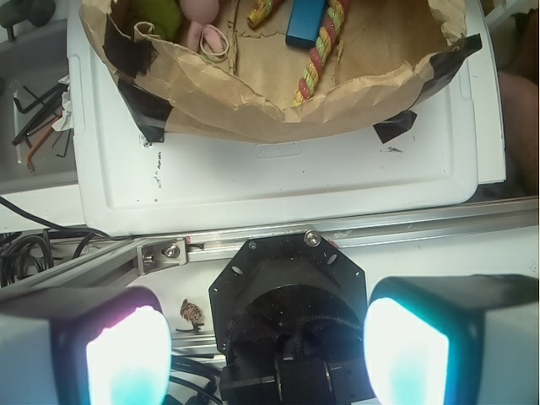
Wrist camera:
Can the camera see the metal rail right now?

yep

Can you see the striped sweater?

nope

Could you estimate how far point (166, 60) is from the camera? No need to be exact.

155 mm

